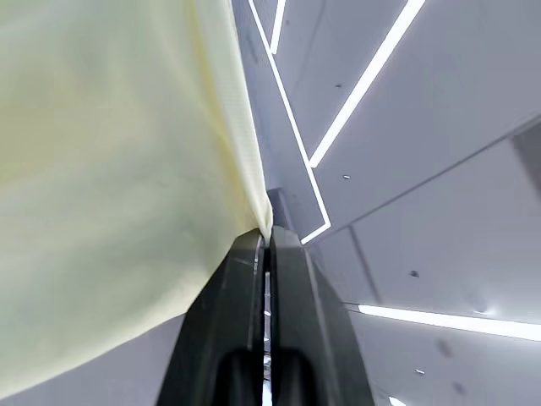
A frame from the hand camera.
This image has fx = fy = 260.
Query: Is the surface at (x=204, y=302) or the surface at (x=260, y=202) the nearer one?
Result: The surface at (x=204, y=302) sits closer.
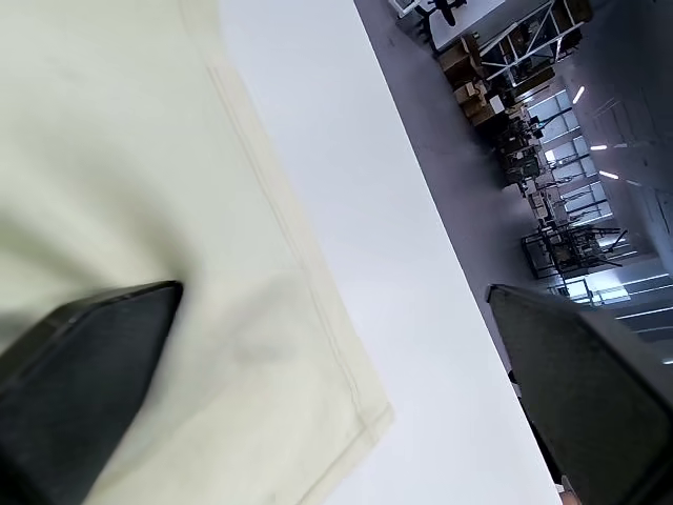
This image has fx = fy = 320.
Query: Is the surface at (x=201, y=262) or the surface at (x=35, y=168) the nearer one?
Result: The surface at (x=35, y=168) sits closer.
